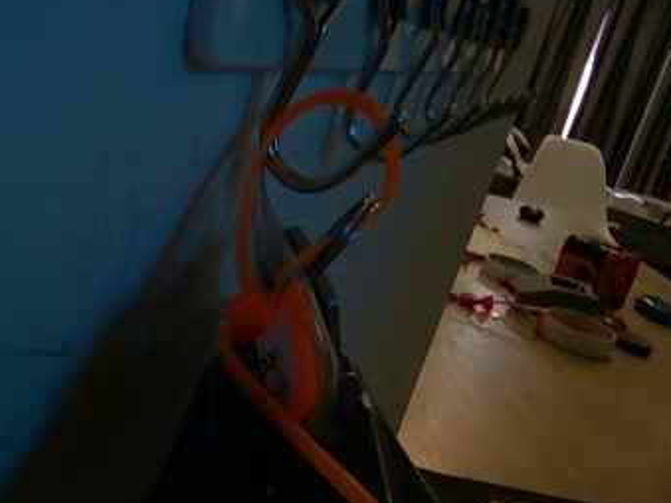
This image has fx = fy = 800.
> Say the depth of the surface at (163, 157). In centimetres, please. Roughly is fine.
9 centimetres
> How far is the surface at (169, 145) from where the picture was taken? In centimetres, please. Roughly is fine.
9 centimetres
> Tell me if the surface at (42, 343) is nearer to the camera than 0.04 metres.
no
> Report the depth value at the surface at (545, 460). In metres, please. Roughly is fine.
0.72 metres
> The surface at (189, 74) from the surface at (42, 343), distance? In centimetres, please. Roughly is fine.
4 centimetres
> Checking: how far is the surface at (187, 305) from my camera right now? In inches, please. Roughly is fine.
4 inches
